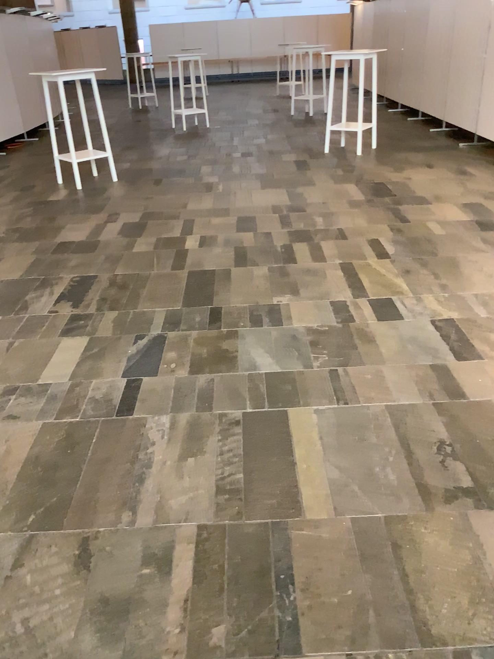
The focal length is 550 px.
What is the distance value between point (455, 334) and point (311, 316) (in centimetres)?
77

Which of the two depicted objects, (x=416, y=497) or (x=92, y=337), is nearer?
(x=416, y=497)

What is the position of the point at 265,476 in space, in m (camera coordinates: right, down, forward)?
(0.07, 0.57, 2.01)

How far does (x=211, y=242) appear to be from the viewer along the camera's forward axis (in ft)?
14.1

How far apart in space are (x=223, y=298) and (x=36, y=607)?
6.90ft

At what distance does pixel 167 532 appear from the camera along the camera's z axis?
1792 millimetres

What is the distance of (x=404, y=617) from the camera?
150 centimetres

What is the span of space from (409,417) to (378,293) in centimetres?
122

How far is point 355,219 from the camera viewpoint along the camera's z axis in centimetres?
462

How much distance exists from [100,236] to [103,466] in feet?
9.33

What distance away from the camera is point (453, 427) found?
2.18 meters

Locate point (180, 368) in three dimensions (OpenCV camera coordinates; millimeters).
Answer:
(-324, 225, 2689)

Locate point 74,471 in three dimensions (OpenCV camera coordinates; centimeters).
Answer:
(-65, 57, 208)

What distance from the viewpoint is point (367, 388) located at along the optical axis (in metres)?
2.46

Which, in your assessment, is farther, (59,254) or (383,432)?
(59,254)

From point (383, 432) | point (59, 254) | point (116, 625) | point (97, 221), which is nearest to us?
point (116, 625)

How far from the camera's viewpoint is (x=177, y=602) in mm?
1574

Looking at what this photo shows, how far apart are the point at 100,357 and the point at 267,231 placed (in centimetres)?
208

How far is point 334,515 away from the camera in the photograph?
1.82m

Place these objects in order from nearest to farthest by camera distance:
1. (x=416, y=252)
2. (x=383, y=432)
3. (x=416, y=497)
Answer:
(x=416, y=497) → (x=383, y=432) → (x=416, y=252)

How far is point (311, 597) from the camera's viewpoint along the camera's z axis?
157 cm

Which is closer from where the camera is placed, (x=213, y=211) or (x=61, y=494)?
(x=61, y=494)

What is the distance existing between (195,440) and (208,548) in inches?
21.2
